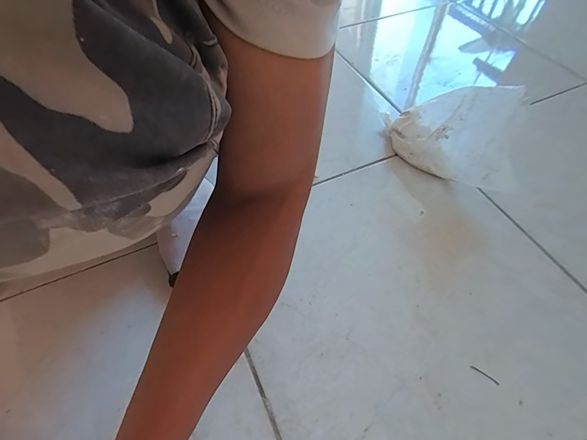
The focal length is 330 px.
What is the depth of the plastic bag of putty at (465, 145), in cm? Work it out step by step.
Edge pixels: (384, 118), (522, 117)
Physical span ≈ 19.9 cm
Span in the image = √((522 − 384)² + (118 − 117)²) = 138 px
Depth = focal length × physical span ÷ span in the image = 330 × 19.9 ÷ 138 = 47.6 cm
